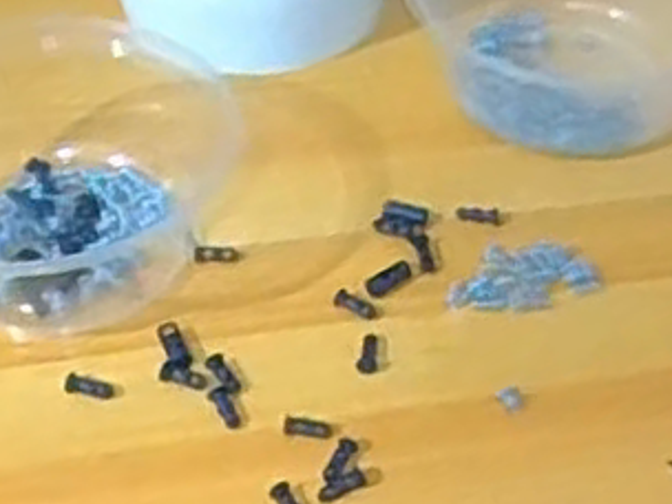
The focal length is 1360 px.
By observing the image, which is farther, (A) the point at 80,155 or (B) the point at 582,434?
(A) the point at 80,155

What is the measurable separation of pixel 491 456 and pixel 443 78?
7.41 inches

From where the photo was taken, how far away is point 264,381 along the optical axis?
0.47 meters

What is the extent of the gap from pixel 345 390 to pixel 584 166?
14.7 centimetres

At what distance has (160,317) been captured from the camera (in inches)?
19.49

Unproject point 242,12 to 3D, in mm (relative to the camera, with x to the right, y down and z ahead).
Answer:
(-37, -97, 560)

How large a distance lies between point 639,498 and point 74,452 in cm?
18.8

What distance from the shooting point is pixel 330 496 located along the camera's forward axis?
1.450 feet

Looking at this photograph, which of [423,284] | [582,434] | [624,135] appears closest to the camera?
[582,434]

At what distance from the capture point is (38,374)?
1.574 ft

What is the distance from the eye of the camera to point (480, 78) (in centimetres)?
57.7

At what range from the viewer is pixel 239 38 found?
56.6cm

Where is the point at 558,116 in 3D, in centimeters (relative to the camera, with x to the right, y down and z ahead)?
(9.3, -5.7, 56.5)

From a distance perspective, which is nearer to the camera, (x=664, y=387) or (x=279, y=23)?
(x=664, y=387)

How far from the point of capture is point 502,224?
0.52m

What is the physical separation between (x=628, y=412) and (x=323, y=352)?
11.0cm

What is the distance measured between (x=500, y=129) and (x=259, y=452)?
0.18m

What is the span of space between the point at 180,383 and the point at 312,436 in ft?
0.17

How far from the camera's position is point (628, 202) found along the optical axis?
0.53m

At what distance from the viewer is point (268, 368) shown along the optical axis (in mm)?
478

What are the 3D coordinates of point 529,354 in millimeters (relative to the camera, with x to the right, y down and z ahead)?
(69, 37, 480)

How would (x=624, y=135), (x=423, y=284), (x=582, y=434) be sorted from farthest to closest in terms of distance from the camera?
(x=624, y=135) > (x=423, y=284) > (x=582, y=434)

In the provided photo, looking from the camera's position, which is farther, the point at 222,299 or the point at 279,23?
the point at 279,23
